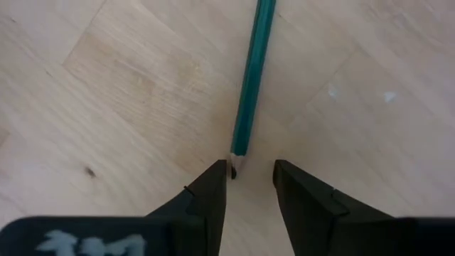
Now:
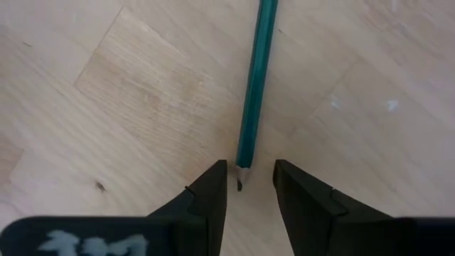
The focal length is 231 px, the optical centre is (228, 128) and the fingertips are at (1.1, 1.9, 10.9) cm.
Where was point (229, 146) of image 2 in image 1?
[225, 135]
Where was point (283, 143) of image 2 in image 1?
[279, 132]
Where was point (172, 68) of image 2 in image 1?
[167, 51]
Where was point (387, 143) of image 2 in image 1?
[384, 136]
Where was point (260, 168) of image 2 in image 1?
[256, 156]
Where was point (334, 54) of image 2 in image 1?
[333, 43]
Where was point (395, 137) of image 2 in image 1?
[392, 130]
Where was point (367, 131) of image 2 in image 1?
[363, 122]
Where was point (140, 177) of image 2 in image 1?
[133, 164]
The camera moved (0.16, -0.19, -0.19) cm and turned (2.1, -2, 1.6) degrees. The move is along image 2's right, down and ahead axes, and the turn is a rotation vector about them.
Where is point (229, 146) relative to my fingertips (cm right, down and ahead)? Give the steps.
Match in image 1: (225, 135)
Lens distortion: small
Without the rotation = (225, 135) rotated by (-2.1, 2, -1.6) degrees = (233, 143)
Disparity in x = 233 - 229 = 4 px, too small to triangulate
Estimated depth ≈ 10.4 cm
Right of the camera = (x - centre x) * depth / focal length = (229 - 228) * 10.4 / 231 = 0.0 cm
Down from the camera = (y - centre y) * depth / focal length = (146 - 128) * 10.4 / 231 = 0.8 cm
From the fingertips = (right, down, depth) - fingertips = (0.0, 0.8, 10.4) - (1.1, 1.9, 10.9) = (-1.1, -1.1, -0.5) cm
Between the fingers? maybe
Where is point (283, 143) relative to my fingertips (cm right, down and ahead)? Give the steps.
Match in image 1: (279, 132)
Lens distortion: small
Without the rotation = (279, 132) rotated by (-2.1, 2, -1.6) degrees = (288, 139)
Disparity in x = 288 - 283 = 5 px, too small to triangulate
Estimated depth ≈ 10.0 cm
Right of the camera = (x - centre x) * depth / focal length = (283 - 228) * 10.0 / 231 = 2.4 cm
Down from the camera = (y - centre y) * depth / focal length = (143 - 128) * 10.0 / 231 = 0.6 cm
From the fingertips = (right, down, depth) - fingertips = (2.4, 0.6, 10.0) - (1.1, 1.9, 10.9) = (1.3, -1.3, -0.9) cm
Between the fingers? maybe
